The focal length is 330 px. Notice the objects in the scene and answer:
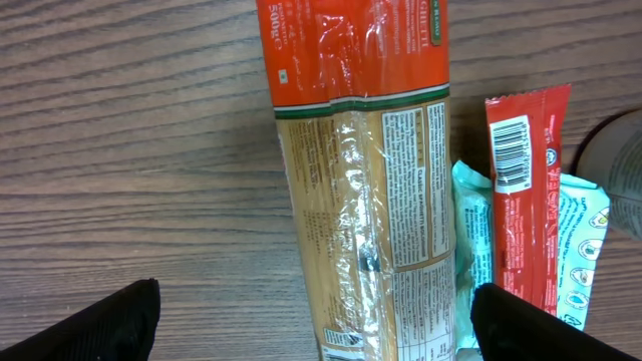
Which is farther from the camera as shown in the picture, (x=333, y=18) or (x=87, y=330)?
(x=333, y=18)

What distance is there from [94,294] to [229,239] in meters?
0.09

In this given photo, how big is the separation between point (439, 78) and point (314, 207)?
7.8cm

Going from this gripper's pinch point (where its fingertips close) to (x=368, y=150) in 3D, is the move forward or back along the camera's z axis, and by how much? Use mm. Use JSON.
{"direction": "forward", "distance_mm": 43}

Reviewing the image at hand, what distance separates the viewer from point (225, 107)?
16.8cm

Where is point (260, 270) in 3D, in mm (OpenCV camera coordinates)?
(-35, 55, 197)

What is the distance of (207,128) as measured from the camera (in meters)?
0.17

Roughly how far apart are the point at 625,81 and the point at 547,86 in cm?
4.1

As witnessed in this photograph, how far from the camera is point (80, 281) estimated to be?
7.72 inches

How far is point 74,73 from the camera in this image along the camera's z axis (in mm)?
161

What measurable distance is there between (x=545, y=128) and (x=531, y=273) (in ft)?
0.23

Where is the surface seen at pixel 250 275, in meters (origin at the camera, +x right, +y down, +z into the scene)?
(-0.041, 0.059, 0.197)

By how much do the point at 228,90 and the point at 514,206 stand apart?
0.15 meters

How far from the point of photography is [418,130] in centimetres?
13.7

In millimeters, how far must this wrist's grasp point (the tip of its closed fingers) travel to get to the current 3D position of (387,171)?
67

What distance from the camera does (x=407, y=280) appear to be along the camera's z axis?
0.522 feet

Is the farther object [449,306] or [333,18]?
[449,306]

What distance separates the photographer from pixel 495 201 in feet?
0.48

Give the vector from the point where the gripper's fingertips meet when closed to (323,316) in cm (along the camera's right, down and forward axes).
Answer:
(0.3, 4.0, 8.1)

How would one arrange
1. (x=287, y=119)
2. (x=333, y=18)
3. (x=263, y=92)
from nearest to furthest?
(x=333, y=18) < (x=287, y=119) < (x=263, y=92)

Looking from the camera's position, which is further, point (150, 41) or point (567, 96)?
point (150, 41)

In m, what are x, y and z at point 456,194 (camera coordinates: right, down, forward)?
(0.069, 0.007, 0.161)

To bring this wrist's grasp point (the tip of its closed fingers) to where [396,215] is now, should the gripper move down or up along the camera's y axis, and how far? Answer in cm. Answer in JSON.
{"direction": "up", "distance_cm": 1.8}

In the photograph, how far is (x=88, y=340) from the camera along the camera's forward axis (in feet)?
0.22

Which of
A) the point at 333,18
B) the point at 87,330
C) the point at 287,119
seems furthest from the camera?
the point at 287,119

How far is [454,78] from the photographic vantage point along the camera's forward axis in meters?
0.17

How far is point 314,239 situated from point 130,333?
0.09 m
